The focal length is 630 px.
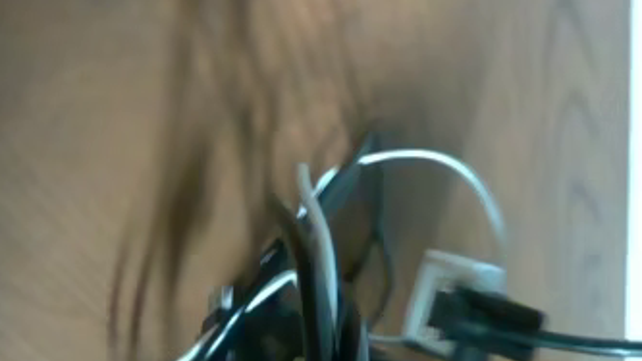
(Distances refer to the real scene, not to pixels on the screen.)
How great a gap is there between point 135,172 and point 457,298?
13.4cm

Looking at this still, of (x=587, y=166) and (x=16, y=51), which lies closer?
(x=16, y=51)

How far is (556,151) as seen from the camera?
510 mm

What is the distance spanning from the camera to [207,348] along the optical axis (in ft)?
0.949

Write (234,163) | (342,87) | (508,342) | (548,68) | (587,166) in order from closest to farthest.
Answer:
(508,342) < (234,163) < (342,87) < (548,68) < (587,166)

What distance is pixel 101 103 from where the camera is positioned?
22.9cm

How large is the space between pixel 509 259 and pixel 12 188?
0.411m

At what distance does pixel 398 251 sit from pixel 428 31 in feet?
0.448

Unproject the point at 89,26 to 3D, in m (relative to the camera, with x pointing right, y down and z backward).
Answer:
(-0.079, -0.052, -0.218)

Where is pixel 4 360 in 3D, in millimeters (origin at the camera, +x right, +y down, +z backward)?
(-121, 68, -234)

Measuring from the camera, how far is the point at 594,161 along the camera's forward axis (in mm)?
578

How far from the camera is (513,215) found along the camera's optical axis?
498 millimetres

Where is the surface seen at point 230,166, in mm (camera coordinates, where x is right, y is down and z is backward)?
(-40, -6, -280)

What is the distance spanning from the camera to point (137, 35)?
0.231 meters

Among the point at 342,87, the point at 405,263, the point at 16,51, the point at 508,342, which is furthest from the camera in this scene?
the point at 405,263

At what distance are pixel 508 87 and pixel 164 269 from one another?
26.3 centimetres

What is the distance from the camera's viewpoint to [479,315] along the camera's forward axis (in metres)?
0.228

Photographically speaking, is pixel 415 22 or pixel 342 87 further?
pixel 415 22

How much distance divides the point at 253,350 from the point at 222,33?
142 millimetres

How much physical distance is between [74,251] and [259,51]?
0.111 m

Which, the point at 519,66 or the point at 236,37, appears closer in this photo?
the point at 236,37

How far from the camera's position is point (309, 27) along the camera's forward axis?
11.25 inches

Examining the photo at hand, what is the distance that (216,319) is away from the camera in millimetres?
297
